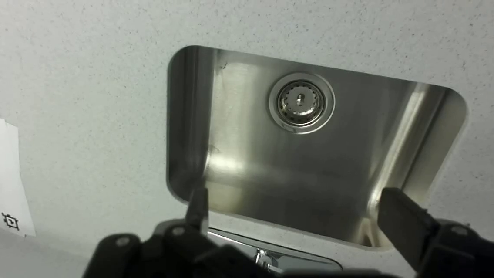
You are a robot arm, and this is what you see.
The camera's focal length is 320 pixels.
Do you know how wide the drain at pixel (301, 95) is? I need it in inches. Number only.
4.5
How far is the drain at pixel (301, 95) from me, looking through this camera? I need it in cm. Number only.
57.9
